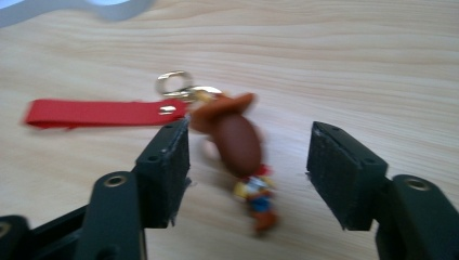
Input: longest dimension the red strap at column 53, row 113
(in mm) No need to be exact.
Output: Approx. 105 mm.
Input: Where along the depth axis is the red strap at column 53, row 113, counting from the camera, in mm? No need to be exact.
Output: Approx. 156 mm.
